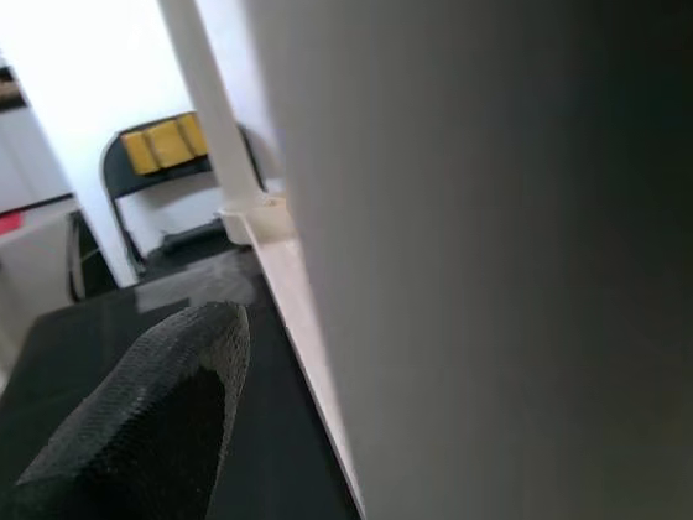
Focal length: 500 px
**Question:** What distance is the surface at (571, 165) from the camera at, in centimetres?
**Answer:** 6.3

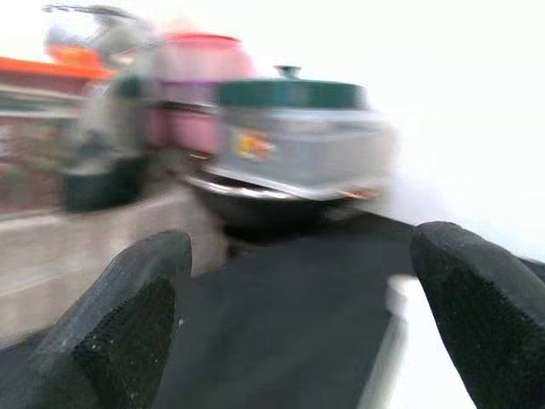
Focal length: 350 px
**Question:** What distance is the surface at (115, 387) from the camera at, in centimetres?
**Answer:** 6.2

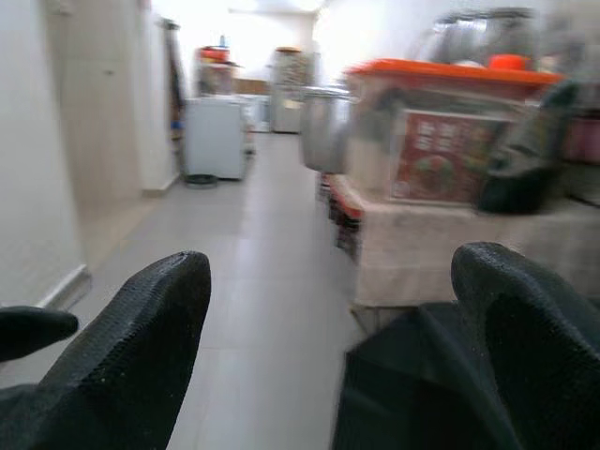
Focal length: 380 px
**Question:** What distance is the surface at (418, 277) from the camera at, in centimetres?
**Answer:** 77.3

